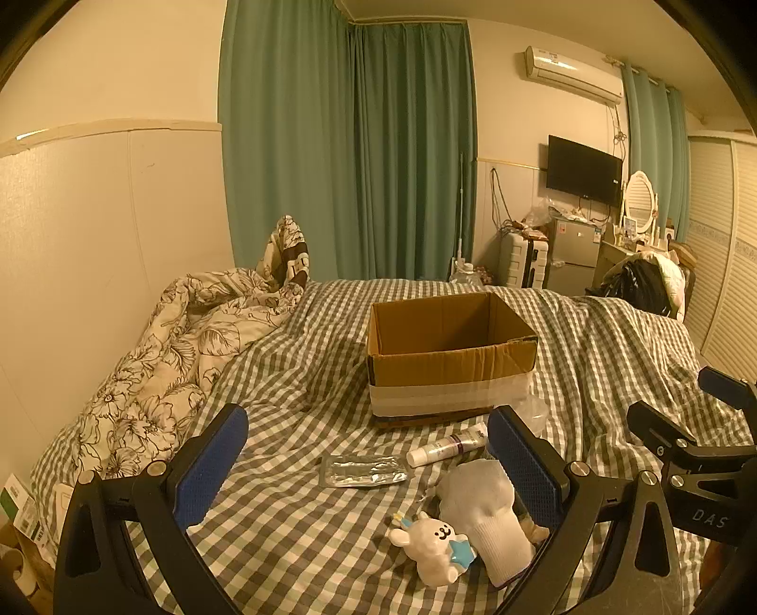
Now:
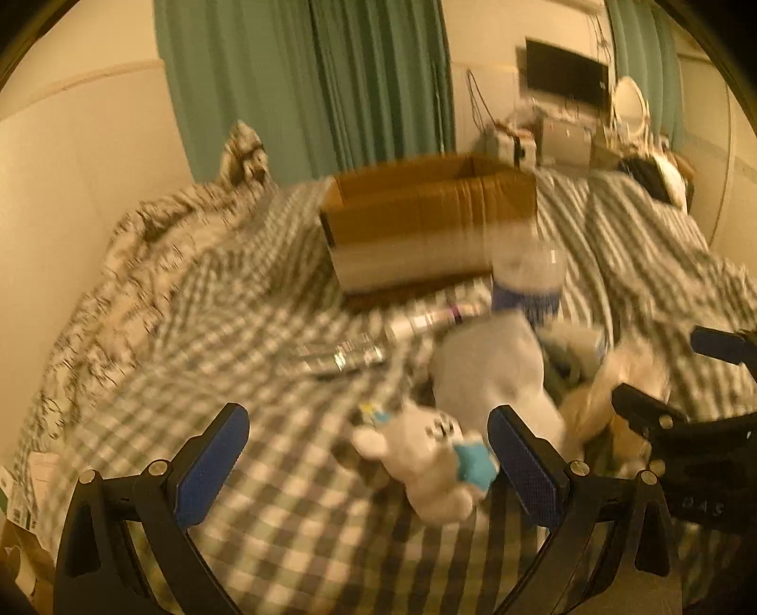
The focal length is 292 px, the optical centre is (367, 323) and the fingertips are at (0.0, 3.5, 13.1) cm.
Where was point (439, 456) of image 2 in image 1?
[440, 547]
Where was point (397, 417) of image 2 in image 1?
[416, 523]
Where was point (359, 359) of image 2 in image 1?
[388, 477]
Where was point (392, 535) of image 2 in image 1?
[405, 591]
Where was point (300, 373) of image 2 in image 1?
[345, 483]
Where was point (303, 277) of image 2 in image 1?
[339, 394]
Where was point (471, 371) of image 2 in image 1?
[466, 497]
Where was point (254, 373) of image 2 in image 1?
[303, 473]
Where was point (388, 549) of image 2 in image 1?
[402, 600]
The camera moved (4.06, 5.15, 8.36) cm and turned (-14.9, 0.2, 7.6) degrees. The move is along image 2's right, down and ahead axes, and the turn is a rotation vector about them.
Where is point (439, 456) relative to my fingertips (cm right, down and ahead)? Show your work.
In image 1: (440, 547)
Lens distortion: too large to triangulate
Depth ≈ 11.5 cm
Right of the camera ≈ 3.2 cm
Down from the camera ≈ 5.8 cm
Offset = (right, down, depth) − fingertips = (3.2, 5.8, 11.5) − (0.0, 3.5, 13.1) = (3.2, 2.3, -1.6) cm
Between the fingers? maybe
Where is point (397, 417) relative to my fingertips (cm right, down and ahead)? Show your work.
In image 1: (416, 523)
Lens distortion: too large to triangulate
Depth ≈ 13.6 cm
Right of the camera ≈ 1.5 cm
Down from the camera ≈ 4.6 cm
Offset = (right, down, depth) − fingertips = (1.5, 4.6, 13.6) − (0.0, 3.5, 13.1) = (1.5, 1.1, 0.5) cm
Between the fingers? maybe
